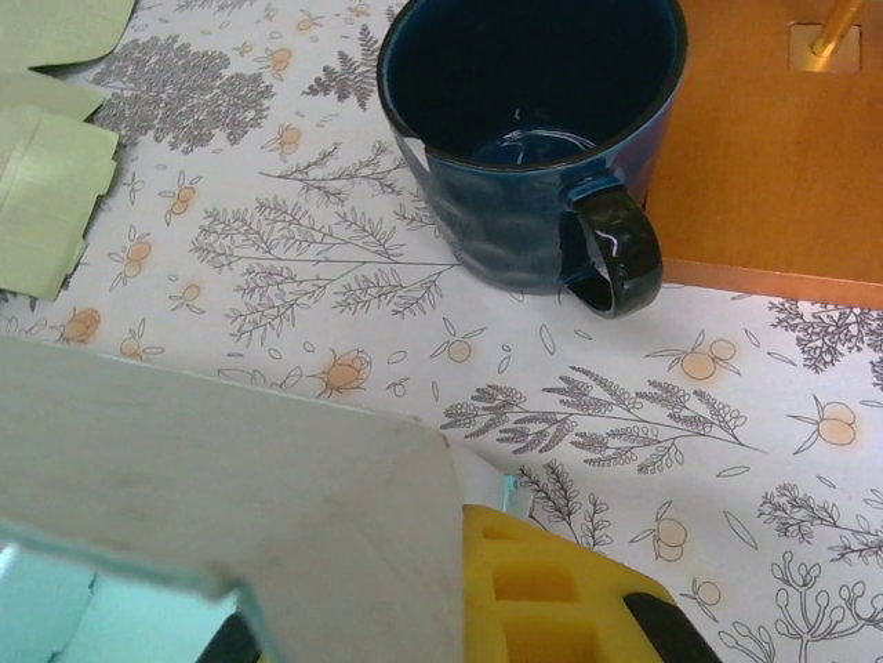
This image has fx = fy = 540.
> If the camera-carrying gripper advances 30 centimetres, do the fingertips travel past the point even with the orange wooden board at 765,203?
yep
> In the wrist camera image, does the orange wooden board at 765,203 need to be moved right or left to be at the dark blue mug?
left
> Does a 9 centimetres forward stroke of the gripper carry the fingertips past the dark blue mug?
nope
